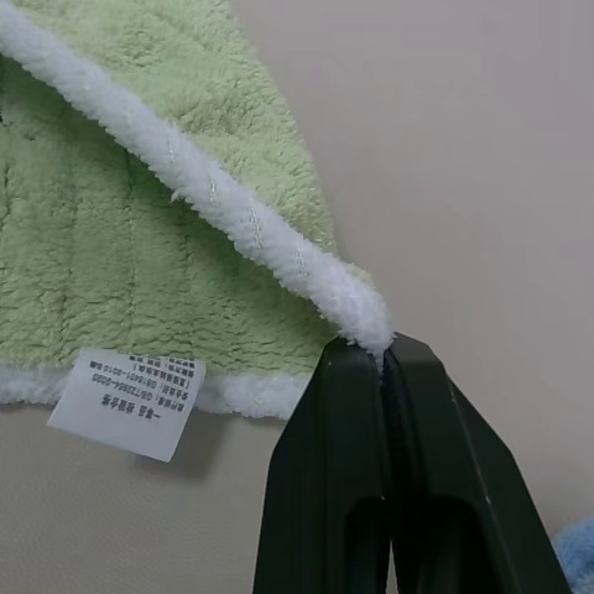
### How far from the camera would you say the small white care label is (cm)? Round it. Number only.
10

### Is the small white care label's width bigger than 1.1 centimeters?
Yes.

